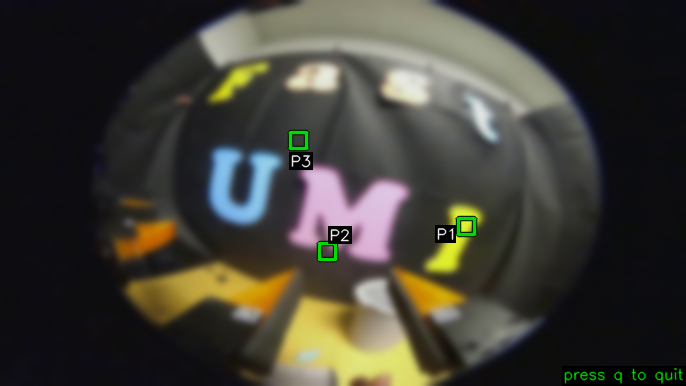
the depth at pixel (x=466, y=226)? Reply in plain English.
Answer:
It's about 548 mm away.
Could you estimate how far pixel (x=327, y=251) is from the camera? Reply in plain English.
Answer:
Roughly 585 mm from the viewpoint.
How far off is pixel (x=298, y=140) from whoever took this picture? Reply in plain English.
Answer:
The camera is 584 mm from pixel (x=298, y=140).
